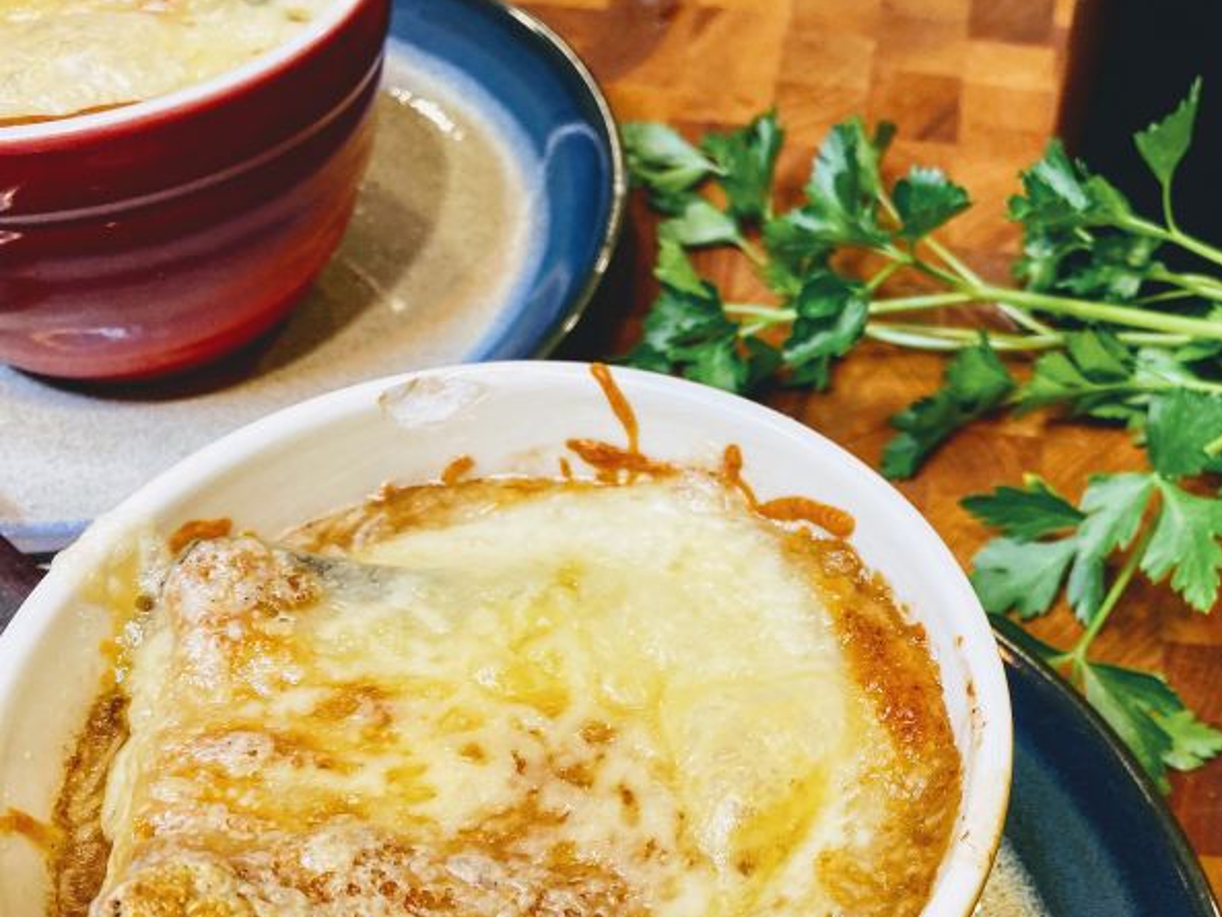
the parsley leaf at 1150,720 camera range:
13.8 in
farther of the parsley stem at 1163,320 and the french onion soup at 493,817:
The parsley stem
